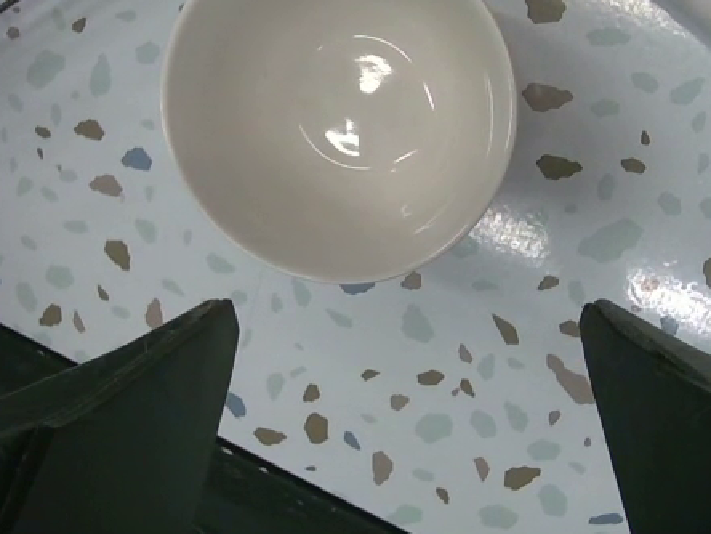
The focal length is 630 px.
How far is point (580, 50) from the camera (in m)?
0.26
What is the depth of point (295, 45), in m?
0.24
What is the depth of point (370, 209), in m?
0.26
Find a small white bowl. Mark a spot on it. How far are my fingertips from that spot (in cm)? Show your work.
Where the fingertips would meet: pixel (405, 310), depth ≈ 14.9 cm
Small white bowl: pixel (340, 89), depth ≈ 25.9 cm
Ahead = object depth − fingertip depth = 25.9 − 14.9 = 11.0 cm
Right of the fingertips ≈ -2.8 cm
Down from the fingertips ≈ -7.7 cm
Distance = √(ahead² + right² + down²) = √(11.0² + (-2.8)² + (-7.7)²) = 13.7 cm
